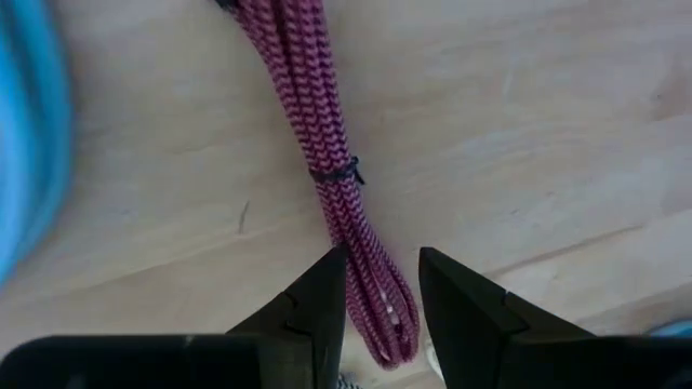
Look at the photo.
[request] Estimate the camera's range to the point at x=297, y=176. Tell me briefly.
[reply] Seen from the camera, the point at x=297, y=176 lies at a depth of 115 millimetres.
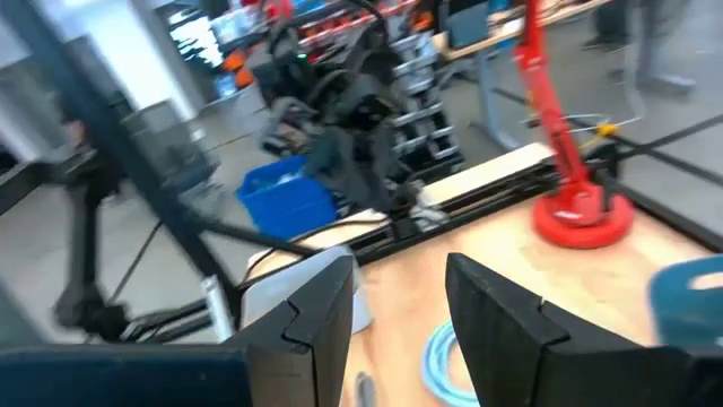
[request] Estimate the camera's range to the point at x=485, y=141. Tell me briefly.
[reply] Seen from the camera, the point at x=485, y=141 lies at a depth of 2656 millimetres.
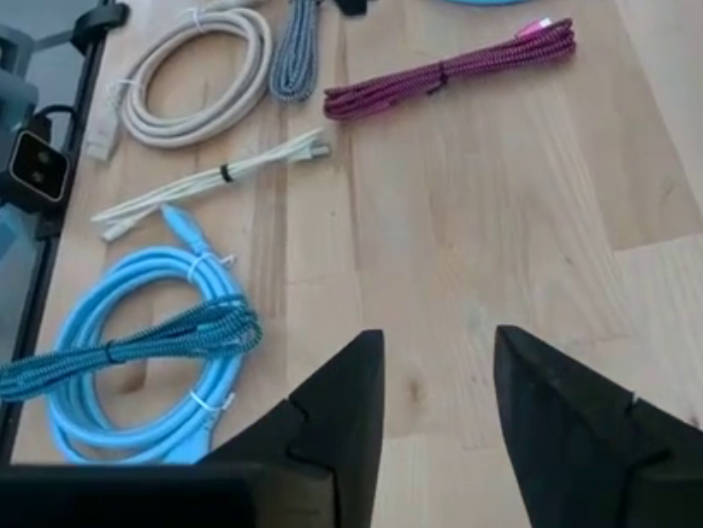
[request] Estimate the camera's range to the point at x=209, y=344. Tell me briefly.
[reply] Seen from the camera, the point at x=209, y=344 lies at a depth of 302 millimetres.
